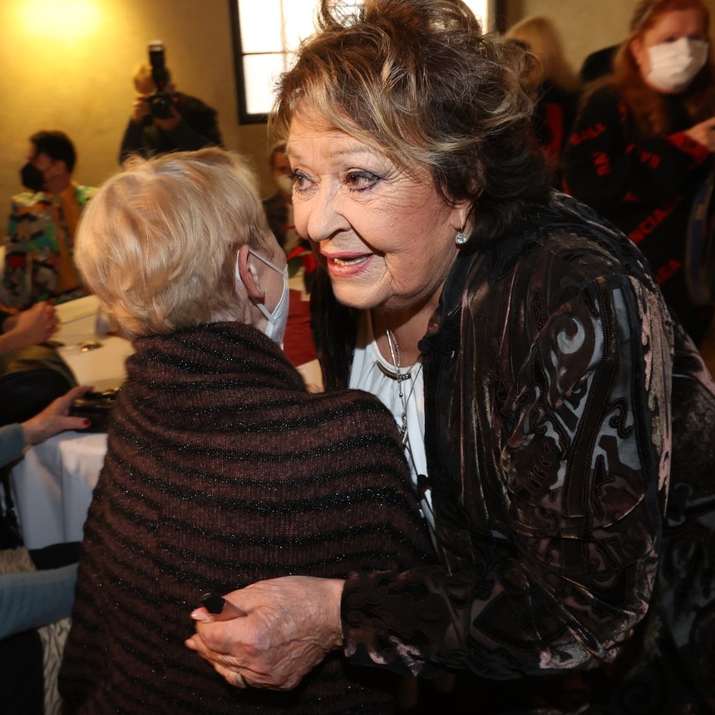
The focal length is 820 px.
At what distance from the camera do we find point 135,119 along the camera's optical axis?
5180 mm

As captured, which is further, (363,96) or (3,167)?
(3,167)

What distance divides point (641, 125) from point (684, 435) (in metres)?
2.51

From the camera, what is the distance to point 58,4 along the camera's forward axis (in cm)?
692

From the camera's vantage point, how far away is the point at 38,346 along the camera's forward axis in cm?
259

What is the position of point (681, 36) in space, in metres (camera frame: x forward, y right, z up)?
(3.36, 1.31, 1.30)

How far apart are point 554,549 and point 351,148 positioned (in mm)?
638

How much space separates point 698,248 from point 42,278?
324cm

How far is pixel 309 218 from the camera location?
1.29 metres

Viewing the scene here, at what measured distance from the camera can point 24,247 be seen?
4323mm

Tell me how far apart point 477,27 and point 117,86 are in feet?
21.9

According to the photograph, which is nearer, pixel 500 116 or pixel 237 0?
pixel 500 116

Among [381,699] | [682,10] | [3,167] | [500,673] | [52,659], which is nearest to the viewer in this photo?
[500,673]

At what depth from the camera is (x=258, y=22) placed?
7.49 m

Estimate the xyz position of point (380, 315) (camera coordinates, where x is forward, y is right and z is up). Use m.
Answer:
(1.65, 0.05, 0.08)

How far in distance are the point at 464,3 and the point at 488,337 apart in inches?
20.9

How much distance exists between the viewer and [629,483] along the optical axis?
1017 millimetres

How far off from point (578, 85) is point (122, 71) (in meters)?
4.47

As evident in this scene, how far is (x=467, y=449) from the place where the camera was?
1.21 metres

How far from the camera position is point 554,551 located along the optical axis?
3.53 ft

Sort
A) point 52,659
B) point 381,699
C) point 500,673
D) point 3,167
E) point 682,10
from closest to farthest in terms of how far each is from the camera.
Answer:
1. point 500,673
2. point 381,699
3. point 52,659
4. point 682,10
5. point 3,167

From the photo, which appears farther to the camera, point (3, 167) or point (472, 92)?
point (3, 167)

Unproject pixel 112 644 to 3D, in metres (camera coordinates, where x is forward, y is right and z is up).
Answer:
(1.35, -0.41, -0.48)
